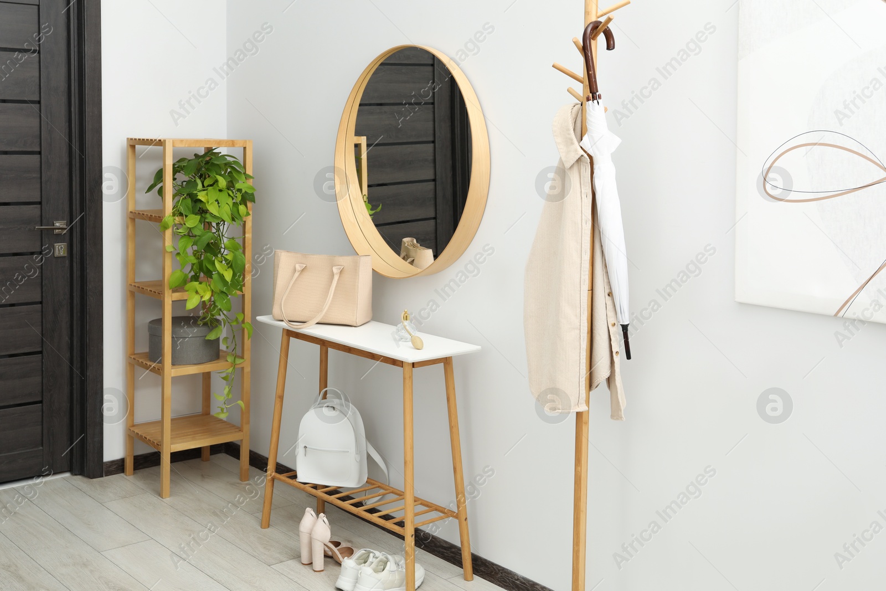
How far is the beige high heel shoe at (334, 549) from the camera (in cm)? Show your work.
Edges: (323, 513), (323, 570)
Real size parallel to the image plane ≈ 18.2 cm
Apparent size = 570 − 513 = 57 px
Focal length ≈ 810 px
Depth = focal length × real size ÷ apparent size = 810 × 18.2 ÷ 57 = 258.6 cm
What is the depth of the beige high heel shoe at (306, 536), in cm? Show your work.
Edges: (310, 507), (303, 564)
Real size parallel to the image plane ≈ 18.4 cm
Apparent size = √((310 − 303)² + (564 − 507)²) = 57 px
Depth = focal length × real size ÷ apparent size = 810 × 18.4 ÷ 57 = 261.5 cm
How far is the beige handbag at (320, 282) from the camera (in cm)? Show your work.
Edges: (273, 288), (372, 288)
Real size parallel to the image plane ≈ 32.5 cm
Apparent size = 372 − 273 = 99 px
Depth = focal length × real size ÷ apparent size = 810 × 32.5 ÷ 99 = 265.9 cm
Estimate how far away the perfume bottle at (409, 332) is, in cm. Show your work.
Edges: (403, 312), (422, 349)
Real size parallel to the image plane ≈ 12.6 cm
Apparent size = √((422 − 403)² + (349 − 312)²) = 42 px
Depth = focal length × real size ÷ apparent size = 810 × 12.6 ÷ 42 = 243.0 cm
